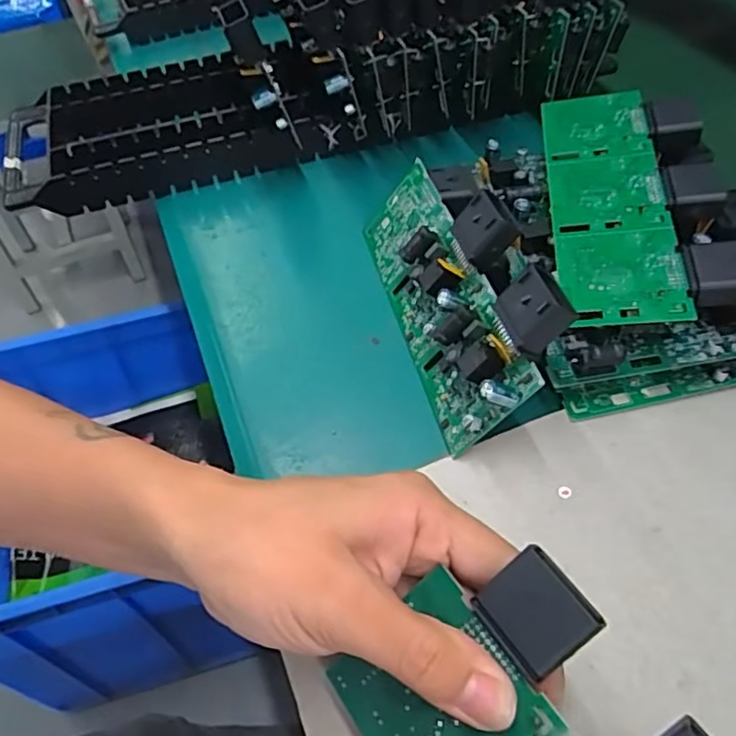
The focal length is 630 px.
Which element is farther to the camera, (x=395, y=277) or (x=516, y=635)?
(x=395, y=277)

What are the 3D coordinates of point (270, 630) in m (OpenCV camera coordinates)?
(-0.031, 0.083, 0.200)

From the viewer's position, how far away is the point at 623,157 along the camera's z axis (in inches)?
14.29

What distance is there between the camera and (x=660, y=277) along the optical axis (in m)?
0.307

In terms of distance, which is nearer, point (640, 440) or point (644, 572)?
point (644, 572)

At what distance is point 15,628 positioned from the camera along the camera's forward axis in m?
0.675

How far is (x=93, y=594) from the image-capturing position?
2.218 feet

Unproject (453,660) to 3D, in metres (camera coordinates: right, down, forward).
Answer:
(0.026, 0.089, 0.190)

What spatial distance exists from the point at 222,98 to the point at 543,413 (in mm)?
339

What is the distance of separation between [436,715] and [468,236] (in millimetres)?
213

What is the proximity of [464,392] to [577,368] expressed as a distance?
0.055 m

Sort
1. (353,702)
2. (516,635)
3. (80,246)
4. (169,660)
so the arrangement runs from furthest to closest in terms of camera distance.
1. (80,246)
2. (169,660)
3. (353,702)
4. (516,635)

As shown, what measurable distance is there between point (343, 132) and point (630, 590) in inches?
14.09

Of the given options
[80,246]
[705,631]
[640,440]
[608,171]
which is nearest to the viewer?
[705,631]

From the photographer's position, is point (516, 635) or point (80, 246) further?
point (80, 246)

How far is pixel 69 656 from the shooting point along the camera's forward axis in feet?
2.567

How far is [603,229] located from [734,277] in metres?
0.070

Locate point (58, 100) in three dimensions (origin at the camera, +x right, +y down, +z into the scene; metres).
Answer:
(-0.242, -0.209, 0.491)

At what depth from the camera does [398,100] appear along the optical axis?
1.429 ft

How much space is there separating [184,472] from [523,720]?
14.5 cm

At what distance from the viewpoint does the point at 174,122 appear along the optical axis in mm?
462

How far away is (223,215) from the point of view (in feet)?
1.453

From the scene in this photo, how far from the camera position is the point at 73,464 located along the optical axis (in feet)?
0.829
